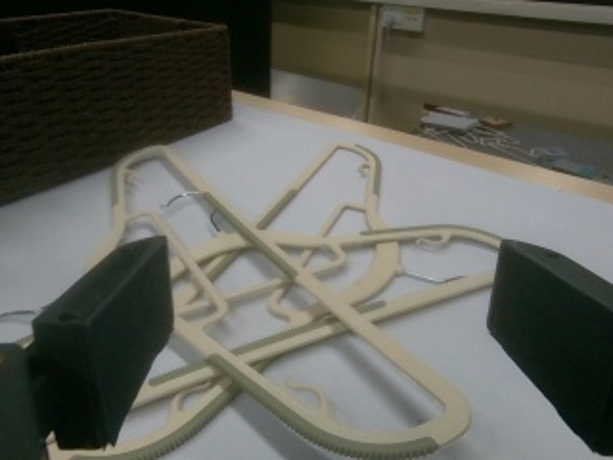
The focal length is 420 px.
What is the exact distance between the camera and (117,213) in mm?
362

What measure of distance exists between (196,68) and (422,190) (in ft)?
0.98

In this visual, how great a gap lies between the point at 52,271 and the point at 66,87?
0.19 meters

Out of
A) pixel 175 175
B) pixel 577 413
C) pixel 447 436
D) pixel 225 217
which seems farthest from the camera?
pixel 175 175

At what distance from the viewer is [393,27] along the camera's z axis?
1.70 m

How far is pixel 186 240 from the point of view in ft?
1.10

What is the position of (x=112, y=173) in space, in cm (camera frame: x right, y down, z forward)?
(-20.1, -5.8, 42.3)

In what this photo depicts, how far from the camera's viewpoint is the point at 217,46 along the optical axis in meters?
0.51

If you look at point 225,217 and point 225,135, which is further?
point 225,135

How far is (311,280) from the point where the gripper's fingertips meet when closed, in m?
0.19

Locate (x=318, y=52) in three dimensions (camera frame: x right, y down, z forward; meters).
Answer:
(0.059, -0.853, 2.004)

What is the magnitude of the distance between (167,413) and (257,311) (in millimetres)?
84

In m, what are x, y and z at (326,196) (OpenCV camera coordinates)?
(0.019, -0.032, 0.402)

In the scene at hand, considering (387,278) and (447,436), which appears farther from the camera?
(387,278)

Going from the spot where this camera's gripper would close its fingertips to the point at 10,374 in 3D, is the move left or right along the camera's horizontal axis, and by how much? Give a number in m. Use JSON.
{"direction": "left", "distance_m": 0.046}

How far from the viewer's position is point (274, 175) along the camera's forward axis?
437mm

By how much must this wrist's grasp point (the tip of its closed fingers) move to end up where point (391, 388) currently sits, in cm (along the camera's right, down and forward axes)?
(4.2, 8.1, 11.8)

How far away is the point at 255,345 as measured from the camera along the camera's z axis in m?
0.25

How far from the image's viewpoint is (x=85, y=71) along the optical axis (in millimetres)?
389

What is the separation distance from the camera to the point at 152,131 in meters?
0.47

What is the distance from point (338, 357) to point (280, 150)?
11.80 inches

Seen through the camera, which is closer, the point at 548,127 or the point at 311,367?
the point at 311,367

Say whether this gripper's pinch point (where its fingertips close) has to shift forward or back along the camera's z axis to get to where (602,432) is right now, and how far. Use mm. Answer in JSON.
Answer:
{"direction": "back", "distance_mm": 41}

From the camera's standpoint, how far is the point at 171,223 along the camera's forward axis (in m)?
0.36

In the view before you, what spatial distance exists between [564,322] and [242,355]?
7.49 inches

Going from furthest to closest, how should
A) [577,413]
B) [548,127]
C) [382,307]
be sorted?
[548,127] → [382,307] → [577,413]

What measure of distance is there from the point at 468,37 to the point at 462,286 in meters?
1.52
